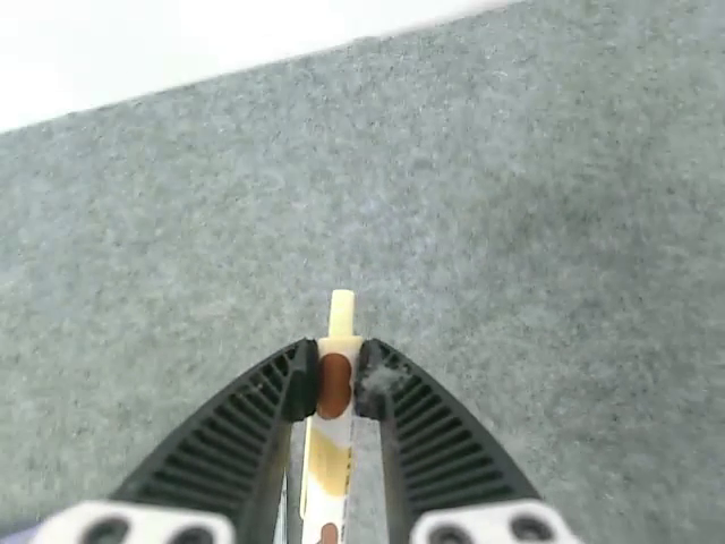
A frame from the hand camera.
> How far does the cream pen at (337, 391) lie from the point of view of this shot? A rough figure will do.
Close to 13 centimetres.
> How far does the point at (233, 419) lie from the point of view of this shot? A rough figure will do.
Close to 10 centimetres.
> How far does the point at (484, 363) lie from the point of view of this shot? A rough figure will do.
Close to 28 centimetres.
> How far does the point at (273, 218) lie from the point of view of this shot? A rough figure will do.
Close to 33 centimetres.
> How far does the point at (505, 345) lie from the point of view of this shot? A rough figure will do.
Close to 28 centimetres.
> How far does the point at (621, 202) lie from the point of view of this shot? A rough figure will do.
Close to 29 centimetres.
